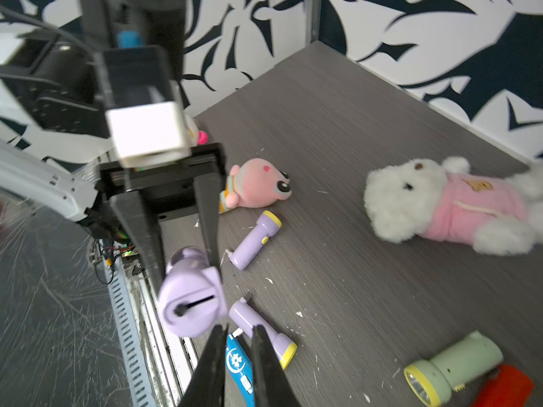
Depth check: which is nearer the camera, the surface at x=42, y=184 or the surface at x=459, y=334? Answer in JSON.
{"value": "surface at x=42, y=184"}
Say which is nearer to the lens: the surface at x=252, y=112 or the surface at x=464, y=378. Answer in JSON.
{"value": "surface at x=464, y=378"}
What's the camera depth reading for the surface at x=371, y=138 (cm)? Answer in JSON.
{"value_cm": 57.4}
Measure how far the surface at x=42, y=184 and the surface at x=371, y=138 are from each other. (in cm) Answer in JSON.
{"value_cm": 66.0}
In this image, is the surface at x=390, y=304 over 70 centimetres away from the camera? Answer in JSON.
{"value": false}
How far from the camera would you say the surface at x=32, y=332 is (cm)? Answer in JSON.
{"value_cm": 43.2}
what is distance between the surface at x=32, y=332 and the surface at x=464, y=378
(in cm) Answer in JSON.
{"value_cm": 77.8}
